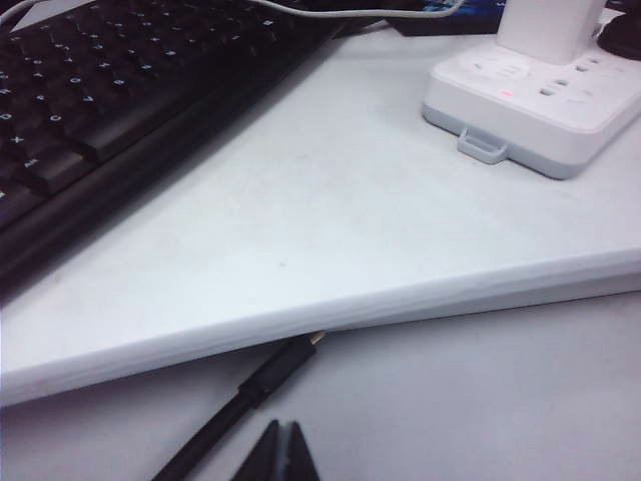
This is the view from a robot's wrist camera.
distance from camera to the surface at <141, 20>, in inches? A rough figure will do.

I'd say 10 inches.

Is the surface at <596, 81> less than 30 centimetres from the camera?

yes

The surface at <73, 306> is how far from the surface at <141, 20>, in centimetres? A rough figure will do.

The distance is about 18 centimetres.

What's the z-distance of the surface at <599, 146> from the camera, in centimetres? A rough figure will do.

It's 21 centimetres away.

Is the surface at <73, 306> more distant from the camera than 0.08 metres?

yes

